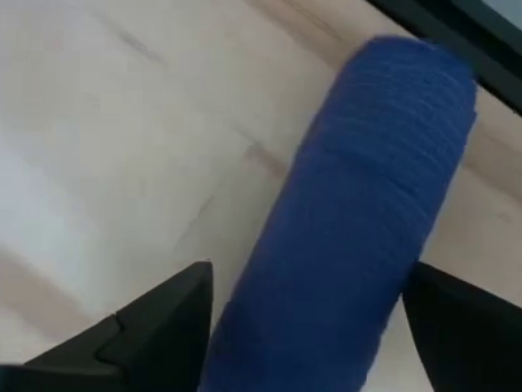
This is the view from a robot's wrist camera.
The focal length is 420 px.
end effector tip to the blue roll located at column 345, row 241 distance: 1.5 cm
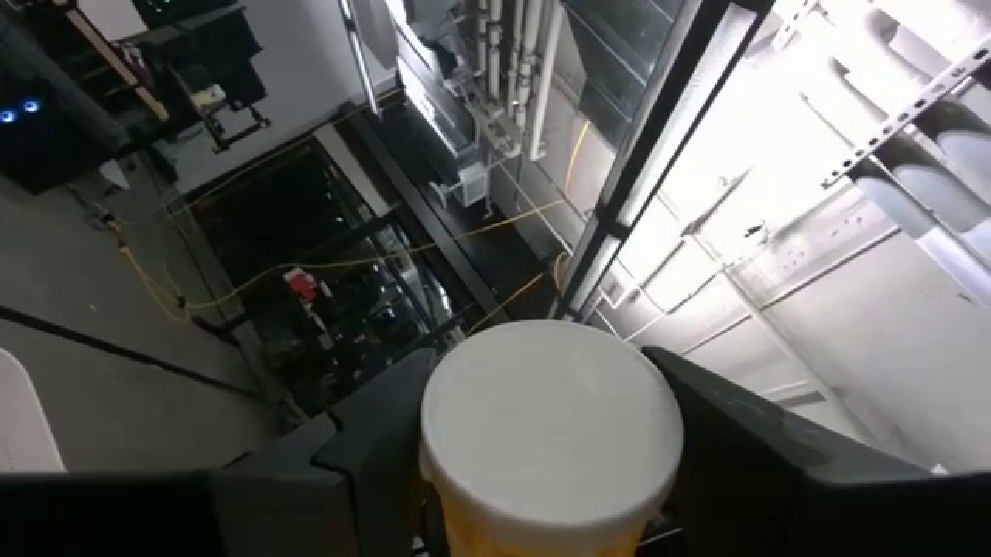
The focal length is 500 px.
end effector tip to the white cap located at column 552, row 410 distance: 2.3 cm
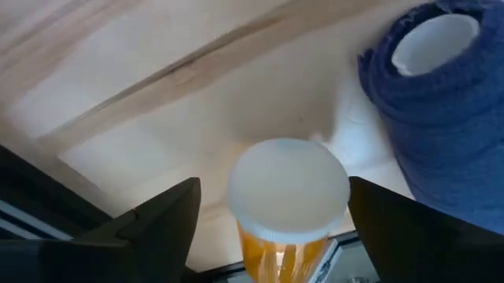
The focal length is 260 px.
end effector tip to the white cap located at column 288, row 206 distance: 1.8 cm
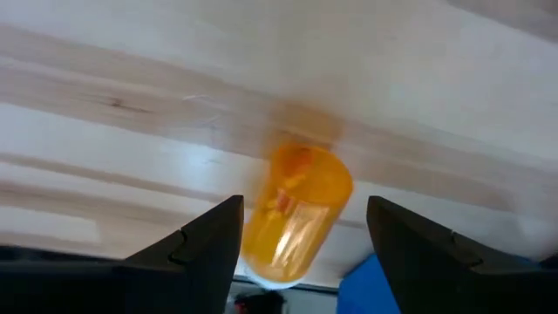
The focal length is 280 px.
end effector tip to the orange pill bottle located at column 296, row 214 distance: 1.1 cm
